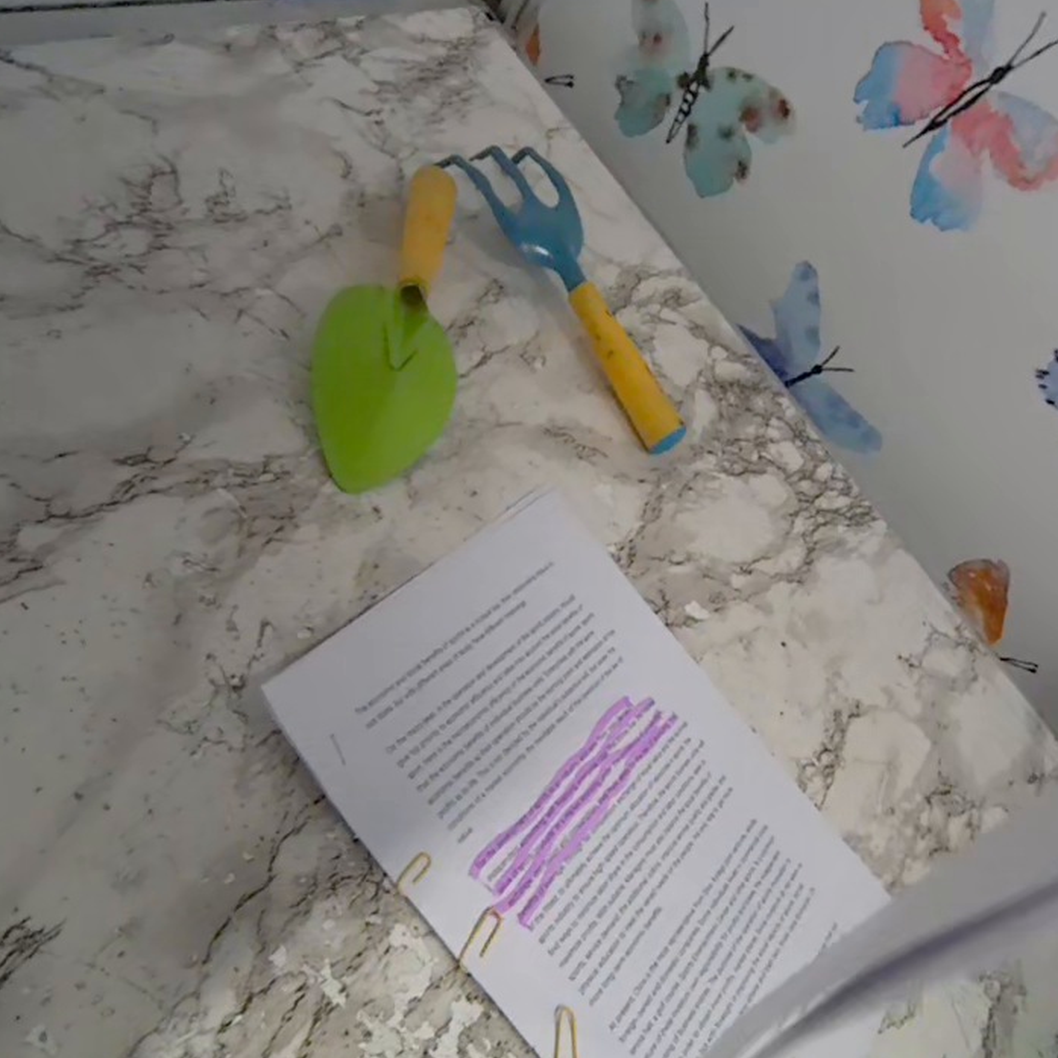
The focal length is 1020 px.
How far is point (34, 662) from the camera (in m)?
0.35
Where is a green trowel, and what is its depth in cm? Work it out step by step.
Pixel: (381, 383)
Edge pixels: (319, 329), (442, 329)
Apparent span = 442 - 319 = 123 px
Physical span: about 6.0 cm
Depth = focal length * physical span / apparent span = 1020 * 6.0 / 123 = 49.8 cm
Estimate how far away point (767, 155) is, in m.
0.74
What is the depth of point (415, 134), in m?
0.61
